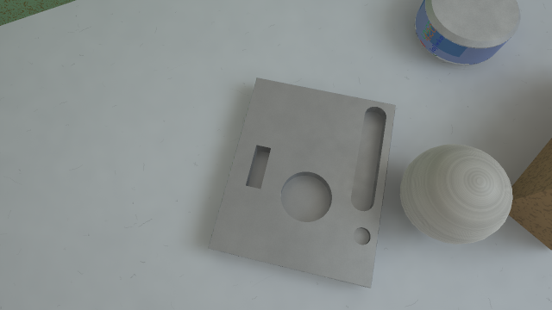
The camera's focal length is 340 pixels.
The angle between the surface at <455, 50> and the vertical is 0°.
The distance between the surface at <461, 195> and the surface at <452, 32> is 16cm.
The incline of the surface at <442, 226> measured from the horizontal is 64°.
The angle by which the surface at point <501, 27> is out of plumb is 90°.
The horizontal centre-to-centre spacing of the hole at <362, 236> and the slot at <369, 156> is 7cm.
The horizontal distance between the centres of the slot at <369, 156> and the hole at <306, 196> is 6cm.
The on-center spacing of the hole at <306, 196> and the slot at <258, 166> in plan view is 5cm.
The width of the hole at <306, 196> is 4cm.
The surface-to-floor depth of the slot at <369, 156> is 1cm.
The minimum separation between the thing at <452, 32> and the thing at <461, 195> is 10cm.
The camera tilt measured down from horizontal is 72°.
